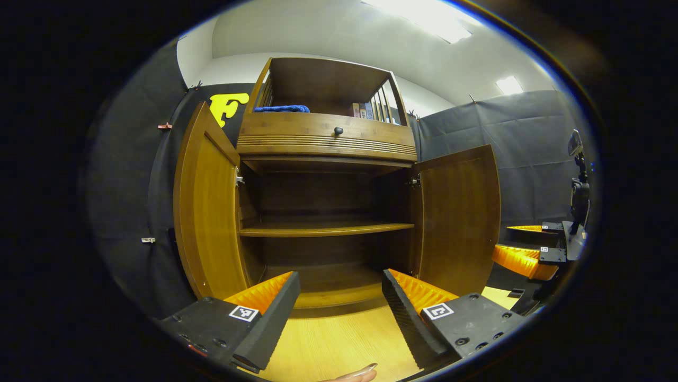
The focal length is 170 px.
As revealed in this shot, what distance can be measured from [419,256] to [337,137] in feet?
1.632

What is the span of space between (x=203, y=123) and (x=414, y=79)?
258.9cm

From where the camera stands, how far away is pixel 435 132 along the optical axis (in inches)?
47.37

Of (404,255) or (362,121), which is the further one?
(404,255)

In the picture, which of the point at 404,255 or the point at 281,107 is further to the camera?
the point at 404,255

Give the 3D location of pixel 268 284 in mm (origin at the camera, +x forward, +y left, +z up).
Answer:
(113, 56, -84)

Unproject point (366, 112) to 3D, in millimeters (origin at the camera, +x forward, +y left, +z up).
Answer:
(778, -150, 476)

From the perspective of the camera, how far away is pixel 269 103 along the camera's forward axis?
0.743m

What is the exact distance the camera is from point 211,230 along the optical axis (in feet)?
0.627

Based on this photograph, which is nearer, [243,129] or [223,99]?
[243,129]

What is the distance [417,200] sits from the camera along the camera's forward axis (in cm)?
50.8

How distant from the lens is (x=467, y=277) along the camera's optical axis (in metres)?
0.283

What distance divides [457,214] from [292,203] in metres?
0.678

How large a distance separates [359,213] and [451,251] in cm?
54.5

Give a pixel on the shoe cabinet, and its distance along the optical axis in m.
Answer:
[326, 212], 0.823 m

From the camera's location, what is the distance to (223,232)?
25.5 cm

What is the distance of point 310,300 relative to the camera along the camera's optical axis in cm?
48.4

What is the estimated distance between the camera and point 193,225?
0.136m
